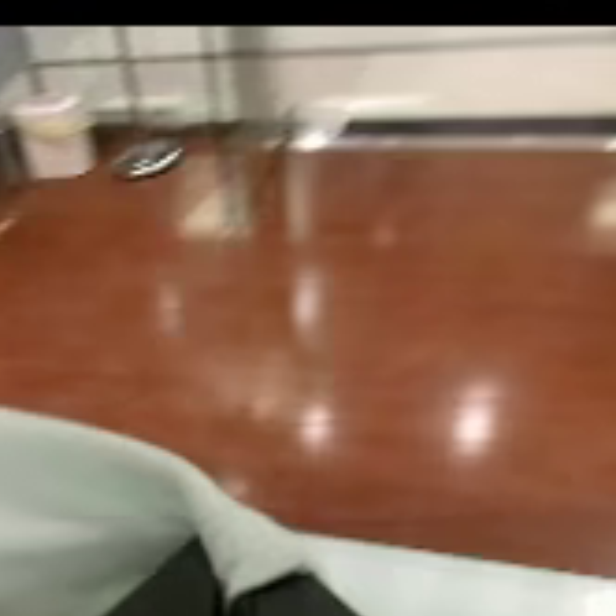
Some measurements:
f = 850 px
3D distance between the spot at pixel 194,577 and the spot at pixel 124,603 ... 1.7 cm
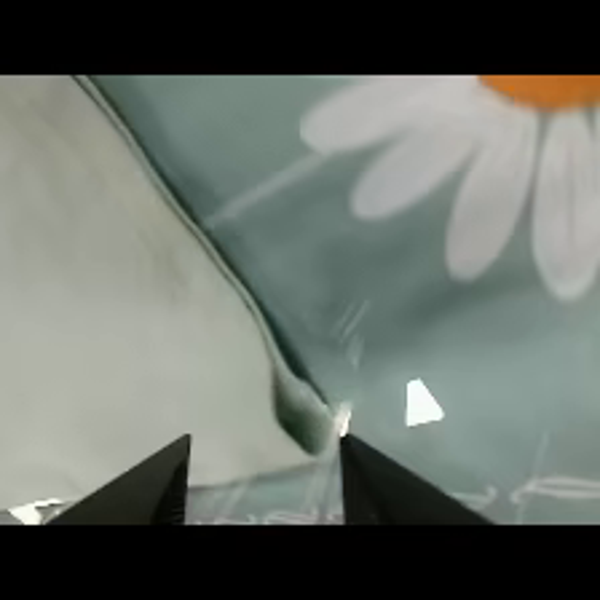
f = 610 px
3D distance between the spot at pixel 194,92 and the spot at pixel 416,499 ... 11.7 cm
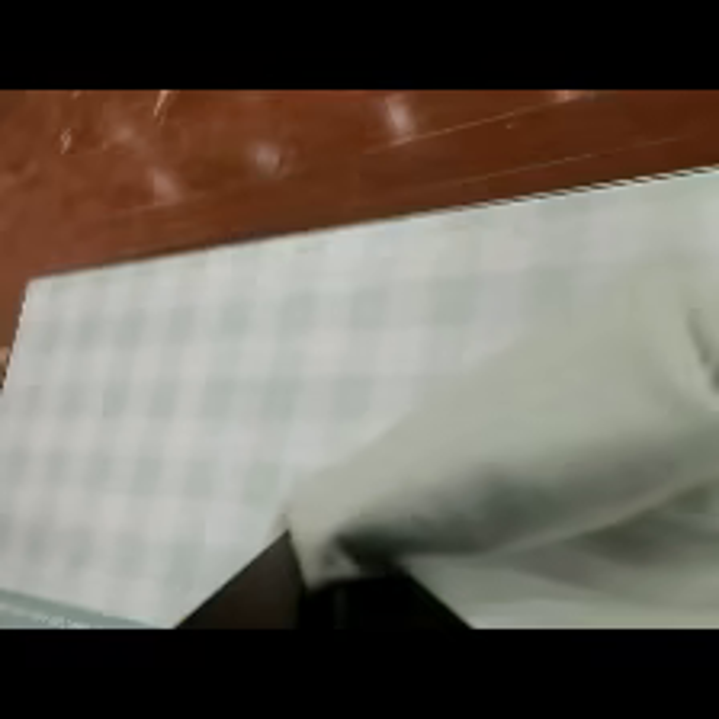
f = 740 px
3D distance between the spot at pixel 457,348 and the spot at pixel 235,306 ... 24.2 cm
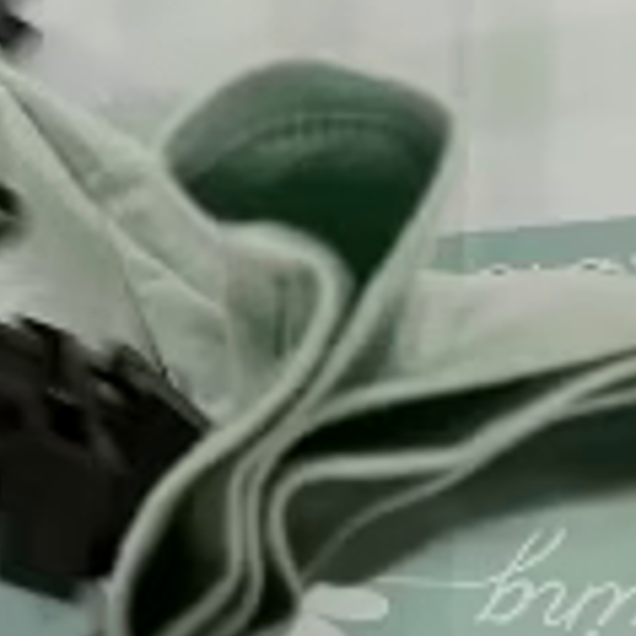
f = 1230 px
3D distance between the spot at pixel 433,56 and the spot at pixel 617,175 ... 8.9 cm
